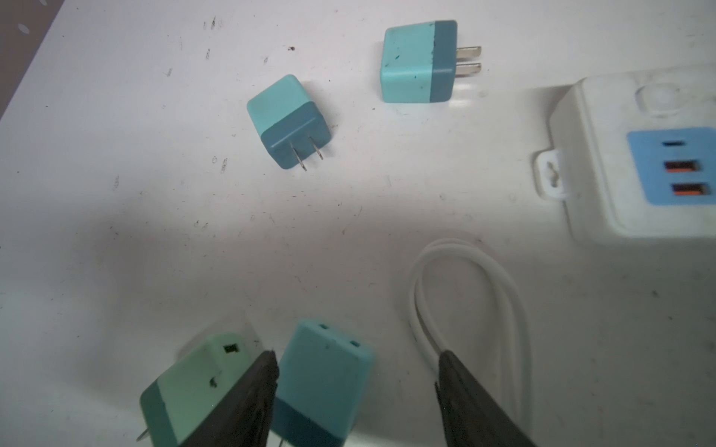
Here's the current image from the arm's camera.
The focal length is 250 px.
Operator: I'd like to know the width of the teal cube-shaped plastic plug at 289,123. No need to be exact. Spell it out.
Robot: Forty millimetres.
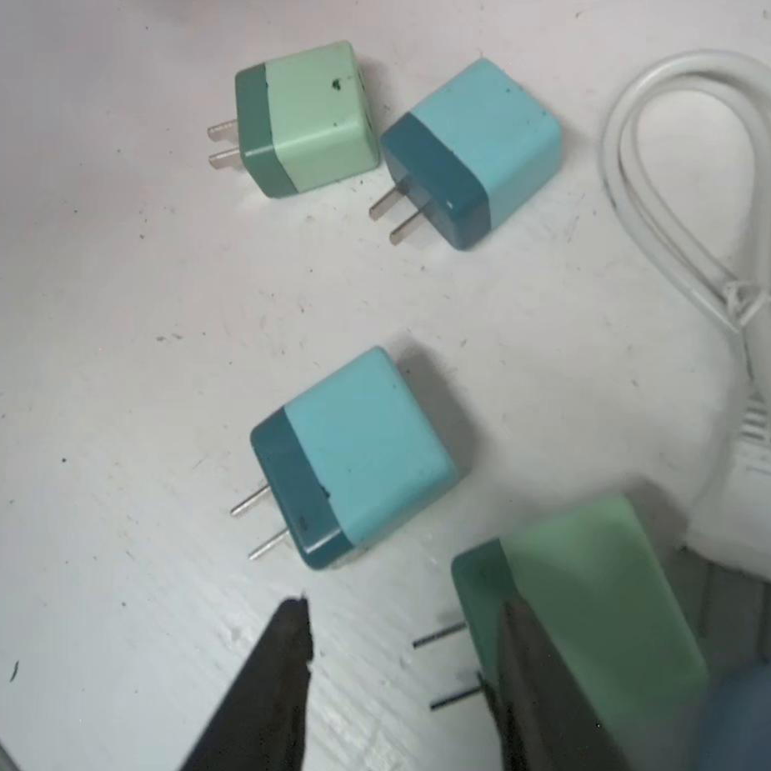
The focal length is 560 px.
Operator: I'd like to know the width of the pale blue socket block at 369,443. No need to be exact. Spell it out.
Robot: Thirty-two millimetres.
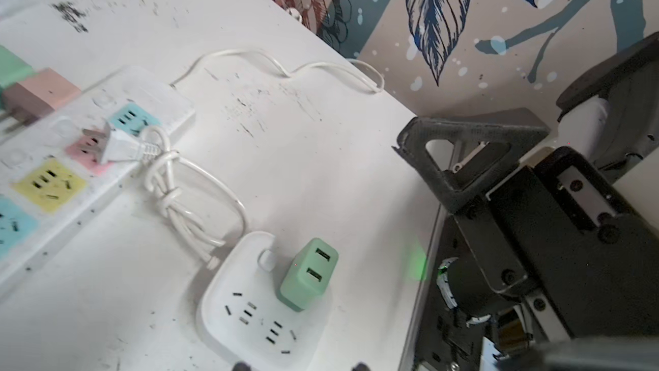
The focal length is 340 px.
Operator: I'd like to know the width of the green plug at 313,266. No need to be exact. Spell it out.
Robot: Thirty millimetres.
